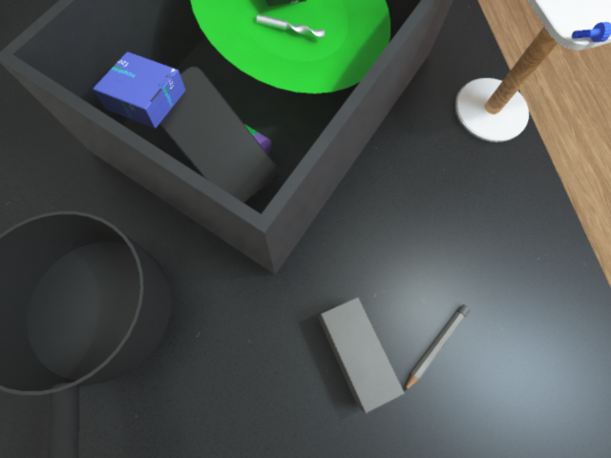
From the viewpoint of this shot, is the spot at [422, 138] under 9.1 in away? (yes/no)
no
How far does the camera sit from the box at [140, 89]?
roughly 15.2 in
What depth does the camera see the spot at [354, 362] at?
roughly 15.6 in
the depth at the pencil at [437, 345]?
roughly 17.2 in
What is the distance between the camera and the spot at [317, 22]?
roughly 18.0 in
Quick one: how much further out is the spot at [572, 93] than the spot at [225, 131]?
roughly 48.8 in
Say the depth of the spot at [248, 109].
roughly 21.0 in
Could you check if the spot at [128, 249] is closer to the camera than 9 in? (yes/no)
no
